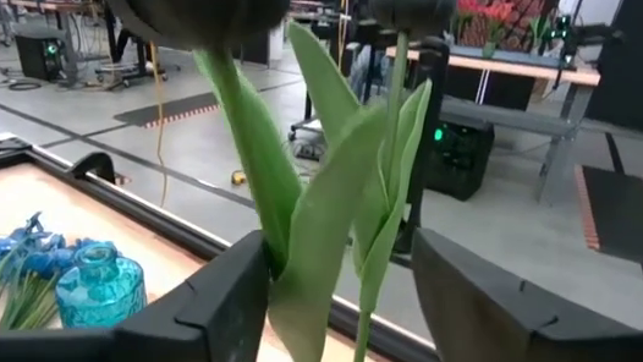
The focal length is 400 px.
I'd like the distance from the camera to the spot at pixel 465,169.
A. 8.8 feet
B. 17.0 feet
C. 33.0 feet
A
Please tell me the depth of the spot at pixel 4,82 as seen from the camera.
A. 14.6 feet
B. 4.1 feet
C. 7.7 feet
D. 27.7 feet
A
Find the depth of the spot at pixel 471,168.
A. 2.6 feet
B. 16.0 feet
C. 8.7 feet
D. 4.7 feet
C
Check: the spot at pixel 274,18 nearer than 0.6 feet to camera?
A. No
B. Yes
B
